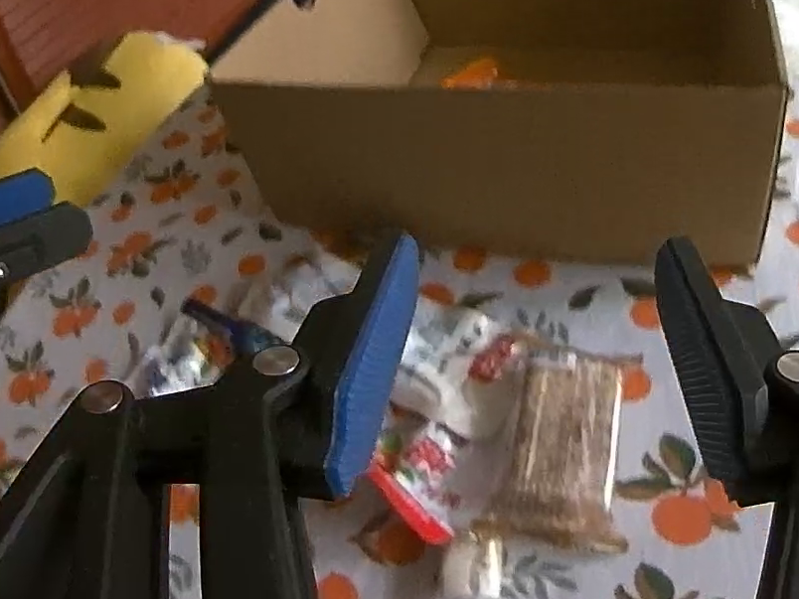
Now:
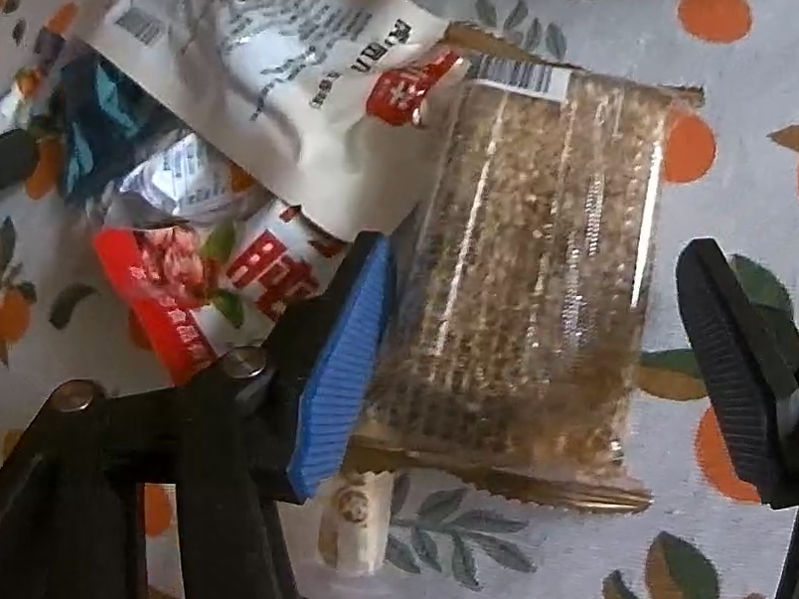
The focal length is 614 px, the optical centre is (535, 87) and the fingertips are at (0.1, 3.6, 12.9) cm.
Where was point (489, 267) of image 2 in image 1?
[546, 441]
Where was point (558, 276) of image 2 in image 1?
[578, 443]
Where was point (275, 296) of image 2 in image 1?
[434, 467]
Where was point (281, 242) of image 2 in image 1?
[436, 441]
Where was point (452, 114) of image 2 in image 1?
[518, 377]
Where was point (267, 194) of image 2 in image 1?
[424, 418]
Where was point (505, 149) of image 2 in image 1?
[549, 391]
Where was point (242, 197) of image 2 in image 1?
[405, 421]
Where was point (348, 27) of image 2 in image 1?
[445, 327]
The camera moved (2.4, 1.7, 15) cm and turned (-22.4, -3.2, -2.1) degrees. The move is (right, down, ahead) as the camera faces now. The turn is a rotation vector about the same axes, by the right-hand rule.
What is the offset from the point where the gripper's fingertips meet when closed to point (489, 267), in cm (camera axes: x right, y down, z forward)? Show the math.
Match in image 1: (546, 441)
Lens distortion: too large to triangulate
Depth ≈ 10.9 cm
Right of the camera = (x - centre x) * depth / focal length = (489 - 535) * 10.9 / 614 = -0.8 cm
Down from the camera = (y - centre y) * depth / focal length = (267 - 87) * 10.9 / 614 = 3.2 cm
From the fingertips = (right, down, depth) - fingertips = (-0.8, 3.2, 10.9) - (0.1, 3.6, 12.9) = (-0.9, -0.4, -2.0) cm
Between the fingers? yes
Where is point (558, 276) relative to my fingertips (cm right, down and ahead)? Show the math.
Match in image 1: (578, 443)
Lens distortion: too large to triangulate
Depth ≈ 10.8 cm
Right of the camera = (x - centre x) * depth / focal length = (558 - 535) * 10.8 / 614 = 0.4 cm
Down from the camera = (y - centre y) * depth / focal length = (276 - 87) * 10.8 / 614 = 3.3 cm
From the fingertips = (right, down, depth) - fingertips = (0.4, 3.3, 10.8) - (0.1, 3.6, 12.9) = (0.3, -0.3, -2.1) cm
Between the fingers? yes
